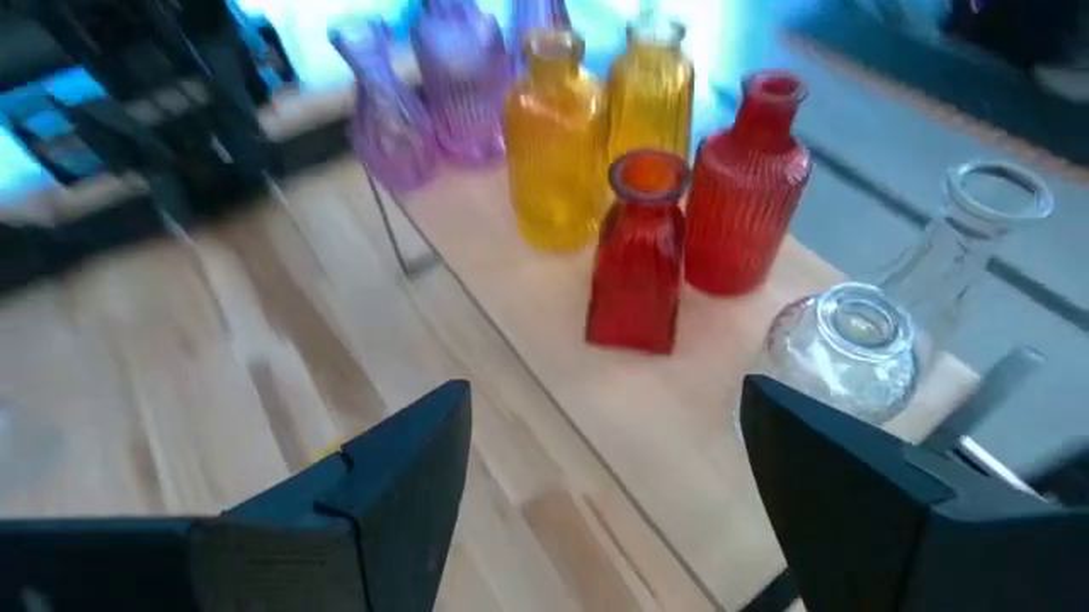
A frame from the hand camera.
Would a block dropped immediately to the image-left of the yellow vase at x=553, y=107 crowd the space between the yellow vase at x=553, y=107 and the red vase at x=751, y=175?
no
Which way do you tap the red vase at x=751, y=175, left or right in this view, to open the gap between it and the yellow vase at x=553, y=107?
right
